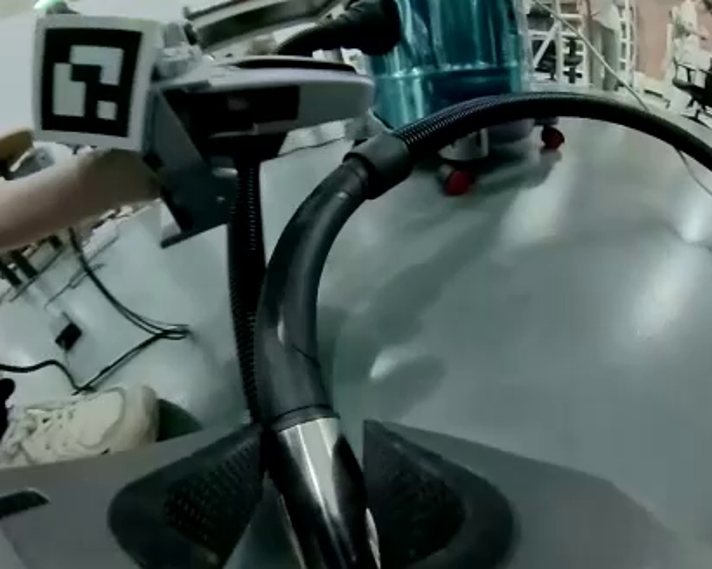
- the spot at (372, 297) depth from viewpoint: 269 millimetres
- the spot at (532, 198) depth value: 348 millimetres
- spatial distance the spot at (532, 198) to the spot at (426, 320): 272 millimetres
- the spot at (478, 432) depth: 160 millimetres
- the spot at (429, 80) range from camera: 348 millimetres
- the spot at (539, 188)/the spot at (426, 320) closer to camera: the spot at (426, 320)
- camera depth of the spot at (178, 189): 137 millimetres
